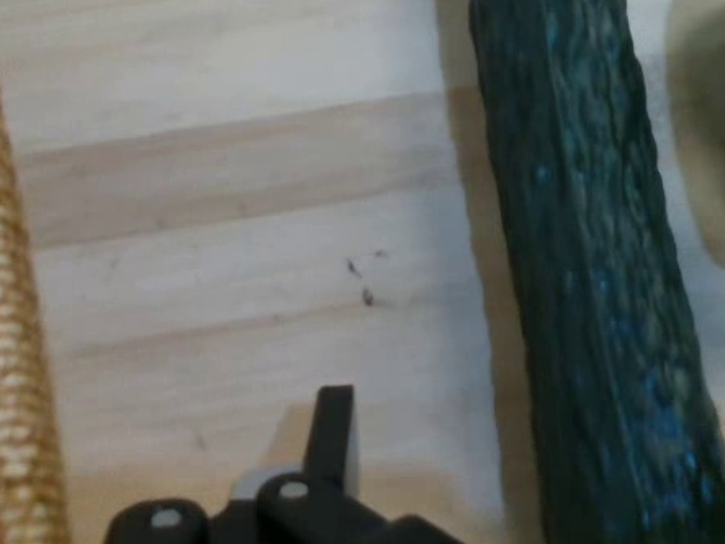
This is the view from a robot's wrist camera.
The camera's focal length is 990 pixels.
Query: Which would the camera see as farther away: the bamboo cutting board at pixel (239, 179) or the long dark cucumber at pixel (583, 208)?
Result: The bamboo cutting board is further away.
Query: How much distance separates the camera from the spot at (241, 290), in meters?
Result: About 0.227 m.
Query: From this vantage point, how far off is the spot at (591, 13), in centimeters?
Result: Somewhere near 20.4 cm.
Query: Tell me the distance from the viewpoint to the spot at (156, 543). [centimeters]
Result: That's 11.8 cm.
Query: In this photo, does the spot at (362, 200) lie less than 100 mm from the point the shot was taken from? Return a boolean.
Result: false
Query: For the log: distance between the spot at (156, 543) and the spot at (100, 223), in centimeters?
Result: About 12.6 cm.
